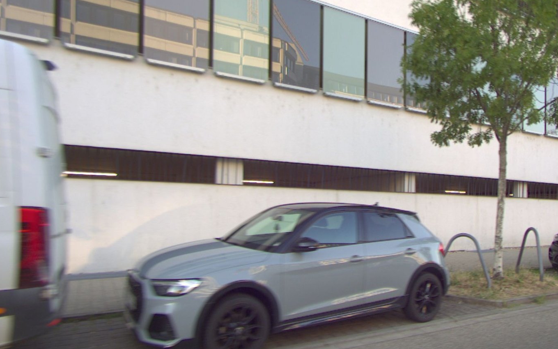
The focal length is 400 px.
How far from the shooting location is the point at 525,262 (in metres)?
8.89

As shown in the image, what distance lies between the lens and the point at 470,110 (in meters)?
8.43

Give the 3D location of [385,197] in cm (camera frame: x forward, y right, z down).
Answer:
(1108, 301, 62)

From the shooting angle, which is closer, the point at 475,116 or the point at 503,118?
the point at 503,118

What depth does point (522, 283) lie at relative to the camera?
6.36 m

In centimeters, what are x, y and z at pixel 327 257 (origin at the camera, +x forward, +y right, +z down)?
(422, 52, 85)

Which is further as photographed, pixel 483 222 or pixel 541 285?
pixel 483 222

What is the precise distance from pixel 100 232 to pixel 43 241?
5163mm

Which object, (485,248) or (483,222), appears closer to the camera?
(485,248)

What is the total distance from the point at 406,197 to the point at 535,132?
265 inches

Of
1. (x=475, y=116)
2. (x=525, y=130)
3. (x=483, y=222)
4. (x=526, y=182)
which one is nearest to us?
(x=475, y=116)

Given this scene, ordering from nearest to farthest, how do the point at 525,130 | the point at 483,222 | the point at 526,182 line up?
the point at 483,222, the point at 525,130, the point at 526,182

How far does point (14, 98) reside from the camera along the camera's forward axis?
3261mm

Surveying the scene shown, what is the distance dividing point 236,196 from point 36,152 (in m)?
6.11

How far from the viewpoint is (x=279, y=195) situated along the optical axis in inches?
383

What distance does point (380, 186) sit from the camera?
12.6 metres

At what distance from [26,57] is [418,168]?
33.5 feet

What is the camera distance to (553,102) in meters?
7.17

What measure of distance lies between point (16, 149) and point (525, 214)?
49.8 ft

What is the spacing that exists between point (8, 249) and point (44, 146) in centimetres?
82

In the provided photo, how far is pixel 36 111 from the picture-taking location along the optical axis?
343 cm

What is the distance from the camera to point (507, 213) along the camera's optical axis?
13347mm

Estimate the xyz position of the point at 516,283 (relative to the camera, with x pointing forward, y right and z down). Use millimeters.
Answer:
(6367, 4039, 1784)
